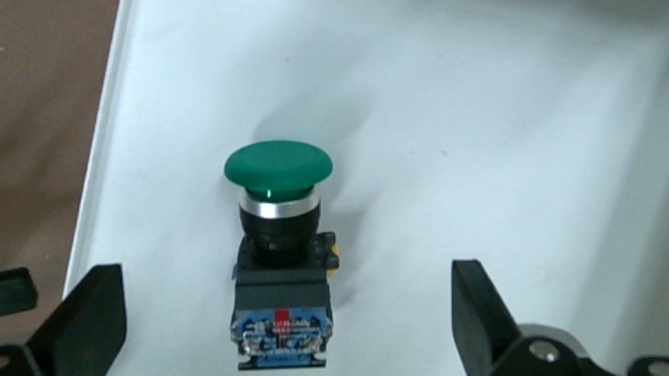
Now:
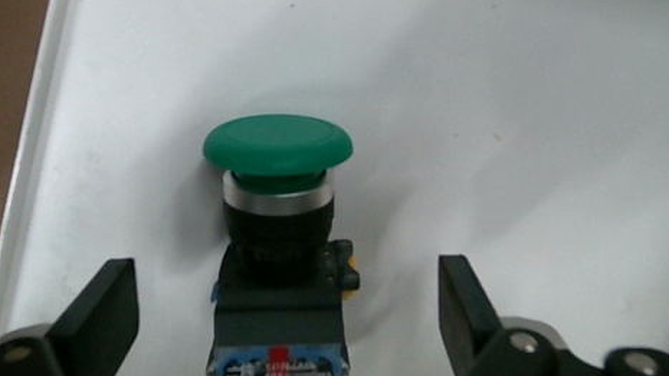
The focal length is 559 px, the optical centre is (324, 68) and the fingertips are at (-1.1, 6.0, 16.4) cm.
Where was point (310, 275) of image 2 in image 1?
[303, 259]
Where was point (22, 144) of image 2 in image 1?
[89, 167]
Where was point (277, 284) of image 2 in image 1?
[279, 265]
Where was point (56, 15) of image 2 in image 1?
[112, 72]
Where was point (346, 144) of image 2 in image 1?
[328, 166]
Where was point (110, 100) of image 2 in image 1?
[152, 131]
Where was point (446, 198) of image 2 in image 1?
[406, 199]
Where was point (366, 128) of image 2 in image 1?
[344, 148]
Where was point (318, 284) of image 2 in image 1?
[309, 265]
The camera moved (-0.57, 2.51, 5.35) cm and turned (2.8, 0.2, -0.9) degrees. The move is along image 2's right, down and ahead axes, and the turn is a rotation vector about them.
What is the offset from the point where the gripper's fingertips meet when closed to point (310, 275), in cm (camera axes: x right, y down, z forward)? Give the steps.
In image 1: (303, 259)
Lens distortion: small
With the camera's turn undone = (303, 259) rotated by (-2.8, -0.2, 0.9) degrees = (297, 290)
Parallax in y = 290 − 275 = 15 px
Pixels from centre = 290 − 68 = 222 px
Depth = (focal length × move down − pixels from centre × move ahead) / parallax = (559 × 2.51 − 222 × 5.35) / 15 = (1403.09 − 1187.7) / 15 = 215.39 / 15 = 14.4 cm
Right of the camera = (x − centre x) × depth / focal length = (310 − 324) × 14.4 / 559 = -0.4 cm
Down from the camera = (y − centre y) × depth / focal length = (275 − 68) × 14.4 / 559 = 5.3 cm
Offset = (right, down, depth) − fingertips = (-0.4, 5.3, 14.4) − (-1.1, 6.0, 16.4) = (0.7, -0.7, -2.0) cm
Is that point where the fingertips would close? maybe
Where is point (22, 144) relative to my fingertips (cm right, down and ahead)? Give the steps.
In image 1: (89, 167)
Lens distortion: small
With the camera's turn undone = (89, 167) rotated by (-2.8, -0.2, 0.9) degrees = (83, 192)
Parallax in x = 83 − 22 = 61 px
Pixels from centre = 83 − 324 = -241 px
Depth = (focal length × move right − pixels from centre × move ahead) / parallax = (559 × (-0.57) − (-241) × 5.35) / 61 = (-318.63 − (-1289.35)) / 61 = 970.72 / 61 = 15.9 cm
Right of the camera = (x − centre x) × depth / focal length = (22 − 324) × 15.9 / 559 = -8.6 cm
Down from the camera = (y − centre y) × depth / focal length = (144 − 68) × 15.9 / 559 = 2.2 cm
Offset = (right, down, depth) − fingertips = (-8.6, 2.2, 15.9) − (-1.1, 6.0, 16.4) = (-7.5, -3.8, -0.5) cm
Is that point where the fingertips would close? no
